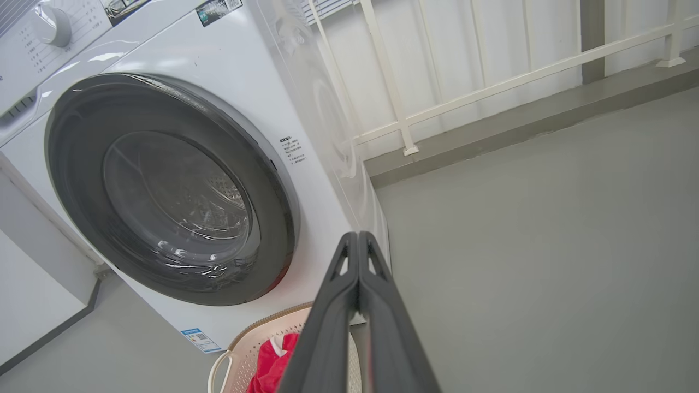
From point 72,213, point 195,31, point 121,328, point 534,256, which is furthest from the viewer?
point 121,328

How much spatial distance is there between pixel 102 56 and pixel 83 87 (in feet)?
0.21

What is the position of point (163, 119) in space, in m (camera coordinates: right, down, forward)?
(-0.279, -0.116, 0.401)

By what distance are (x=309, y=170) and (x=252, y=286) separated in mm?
268

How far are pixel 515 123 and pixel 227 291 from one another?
1.25 meters

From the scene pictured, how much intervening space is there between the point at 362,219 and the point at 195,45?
1.393 ft

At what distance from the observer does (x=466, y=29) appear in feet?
3.56

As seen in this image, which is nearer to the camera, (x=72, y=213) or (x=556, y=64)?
(x=72, y=213)

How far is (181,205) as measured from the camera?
56.8 cm

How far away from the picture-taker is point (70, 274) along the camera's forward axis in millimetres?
1357

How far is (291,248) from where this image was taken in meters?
0.48

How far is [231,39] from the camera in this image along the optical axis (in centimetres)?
36.8

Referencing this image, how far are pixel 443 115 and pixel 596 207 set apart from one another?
0.77m

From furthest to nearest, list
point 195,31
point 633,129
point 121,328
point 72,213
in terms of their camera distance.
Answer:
point 121,328 → point 633,129 → point 72,213 → point 195,31

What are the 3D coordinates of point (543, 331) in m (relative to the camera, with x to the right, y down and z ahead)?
(0.359, 0.247, 0.468)

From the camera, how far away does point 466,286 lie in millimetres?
620

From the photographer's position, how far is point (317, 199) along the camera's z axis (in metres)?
0.47

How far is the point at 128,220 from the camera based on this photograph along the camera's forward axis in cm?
54.7

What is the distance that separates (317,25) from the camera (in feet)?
3.54

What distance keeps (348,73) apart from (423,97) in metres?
0.36

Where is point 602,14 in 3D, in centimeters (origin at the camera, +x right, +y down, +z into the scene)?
(108.3, -76.5, 104.2)

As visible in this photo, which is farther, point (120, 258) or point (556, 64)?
point (556, 64)
